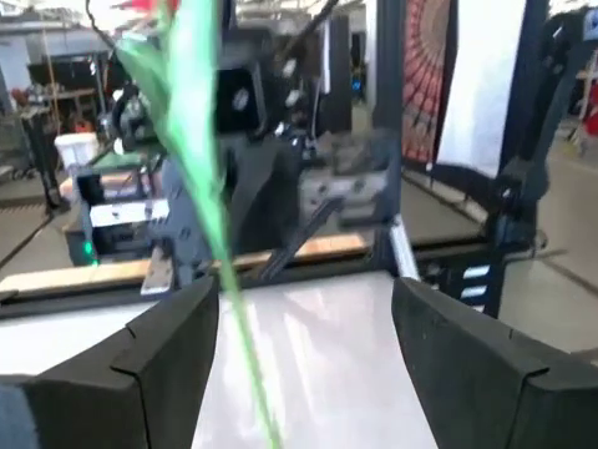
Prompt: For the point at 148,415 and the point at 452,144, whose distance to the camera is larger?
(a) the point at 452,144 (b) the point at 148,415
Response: (a)

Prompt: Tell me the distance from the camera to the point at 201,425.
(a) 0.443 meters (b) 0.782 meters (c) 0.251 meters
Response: (a)

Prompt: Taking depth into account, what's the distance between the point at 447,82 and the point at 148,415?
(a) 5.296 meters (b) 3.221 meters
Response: (b)

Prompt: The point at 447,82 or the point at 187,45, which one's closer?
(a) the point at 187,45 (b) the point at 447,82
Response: (a)

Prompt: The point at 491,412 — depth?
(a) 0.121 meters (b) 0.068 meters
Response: (b)

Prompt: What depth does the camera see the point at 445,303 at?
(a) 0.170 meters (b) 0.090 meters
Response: (b)

